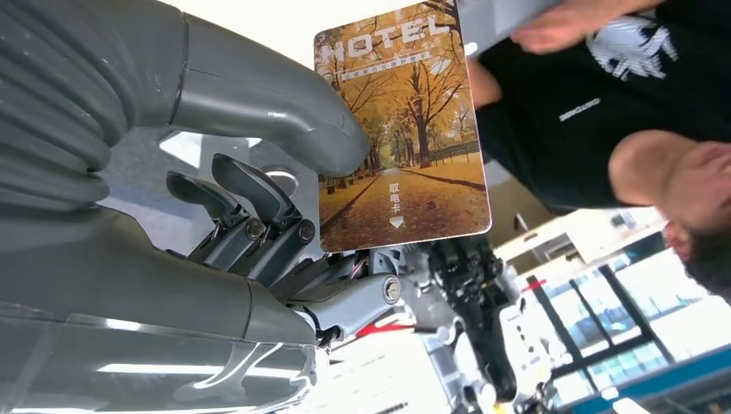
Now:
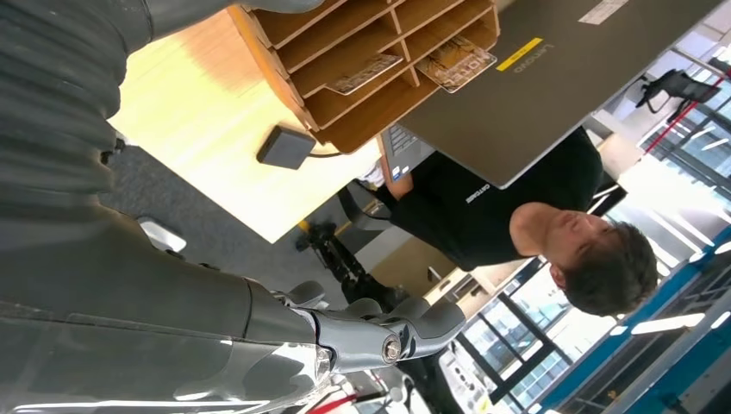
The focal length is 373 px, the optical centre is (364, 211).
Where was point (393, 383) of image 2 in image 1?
[443, 322]
